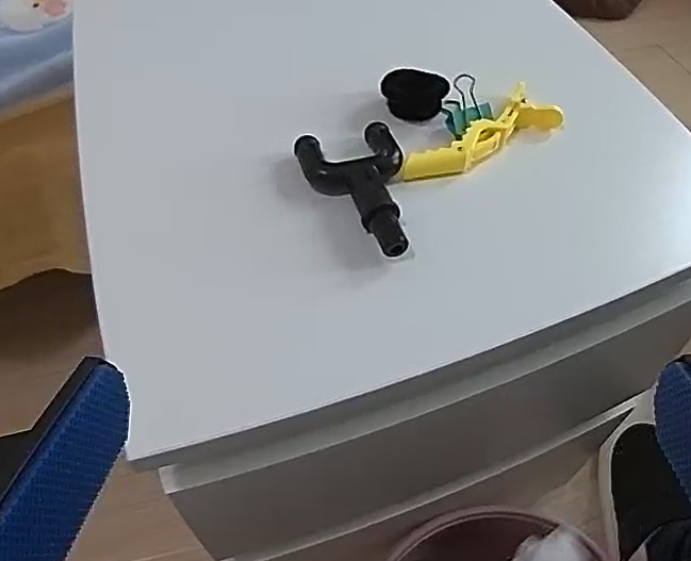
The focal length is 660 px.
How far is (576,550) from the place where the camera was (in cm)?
46.2

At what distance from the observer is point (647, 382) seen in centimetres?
44.7

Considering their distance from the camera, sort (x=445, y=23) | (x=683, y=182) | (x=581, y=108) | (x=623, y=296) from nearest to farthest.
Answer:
(x=623, y=296) < (x=683, y=182) < (x=581, y=108) < (x=445, y=23)

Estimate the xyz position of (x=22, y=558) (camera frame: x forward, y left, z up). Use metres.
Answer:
(0.077, 0.044, -0.039)

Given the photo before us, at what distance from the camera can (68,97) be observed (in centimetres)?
53.1

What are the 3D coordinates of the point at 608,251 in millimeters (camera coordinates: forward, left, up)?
(299, -127, 12)

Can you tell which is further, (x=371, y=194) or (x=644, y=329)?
(x=644, y=329)

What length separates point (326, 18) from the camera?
1.347ft

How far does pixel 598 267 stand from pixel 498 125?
0.311 ft

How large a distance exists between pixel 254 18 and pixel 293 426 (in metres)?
0.281

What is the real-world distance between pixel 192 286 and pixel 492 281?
0.434ft

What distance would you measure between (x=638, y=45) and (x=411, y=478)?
1.241 metres

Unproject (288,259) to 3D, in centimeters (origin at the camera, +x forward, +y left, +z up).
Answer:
(29.2, 2.6, 0.9)

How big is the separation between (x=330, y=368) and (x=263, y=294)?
4.6 cm

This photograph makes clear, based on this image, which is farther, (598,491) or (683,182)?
(598,491)

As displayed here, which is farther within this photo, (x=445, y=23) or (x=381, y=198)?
(x=445, y=23)

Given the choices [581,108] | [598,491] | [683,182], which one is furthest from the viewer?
[598,491]

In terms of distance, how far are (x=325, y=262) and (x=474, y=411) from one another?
110 mm

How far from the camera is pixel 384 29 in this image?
15.98 inches

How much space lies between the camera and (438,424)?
0.318 m

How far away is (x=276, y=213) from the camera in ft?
1.013

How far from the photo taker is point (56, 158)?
1.859ft

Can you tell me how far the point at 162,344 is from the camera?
264 mm
